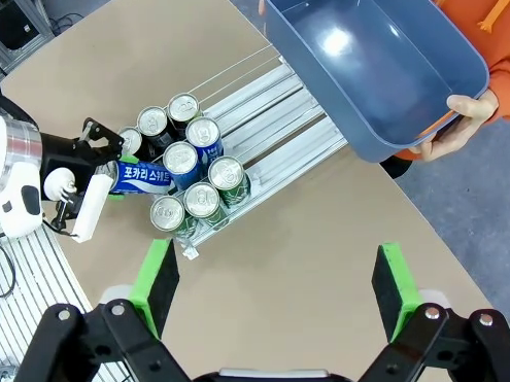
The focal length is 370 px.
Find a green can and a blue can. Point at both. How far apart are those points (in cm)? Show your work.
Green can: pixel (170, 217), depth ≈ 51.0 cm
Blue can: pixel (202, 132), depth ≈ 55.7 cm
Difference in the image plane ≈ 12.9 cm
Depth difference = 55.7 − 51.0 = 4.7 cm
Total distance = √(difference in the image plane² + depth difference²) = √(12.9² + 4.7²) = 13.7 cm
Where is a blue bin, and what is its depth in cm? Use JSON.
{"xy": [378, 55], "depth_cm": 53.5}
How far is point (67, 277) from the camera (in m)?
0.735
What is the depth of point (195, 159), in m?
0.552
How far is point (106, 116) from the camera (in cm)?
72.7
